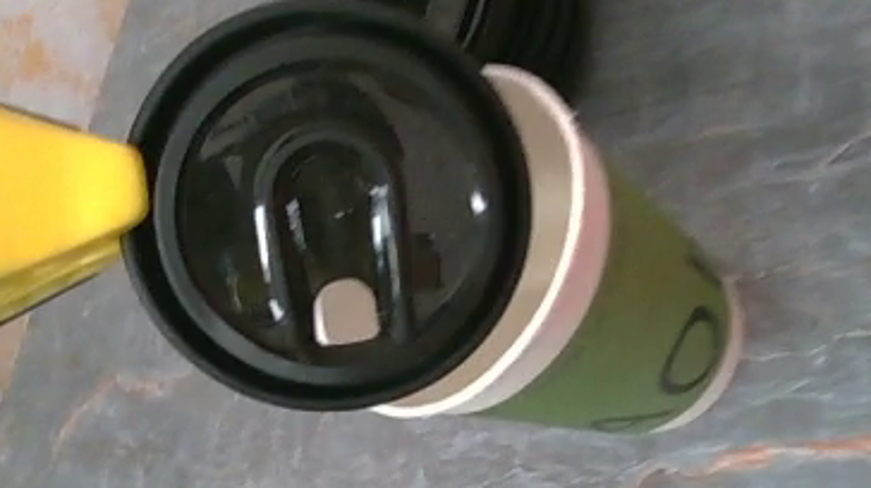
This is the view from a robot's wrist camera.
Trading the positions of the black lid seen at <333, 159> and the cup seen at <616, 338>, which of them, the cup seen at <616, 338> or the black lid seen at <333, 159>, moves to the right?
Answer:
the black lid
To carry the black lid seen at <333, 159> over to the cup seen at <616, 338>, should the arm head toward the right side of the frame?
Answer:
yes
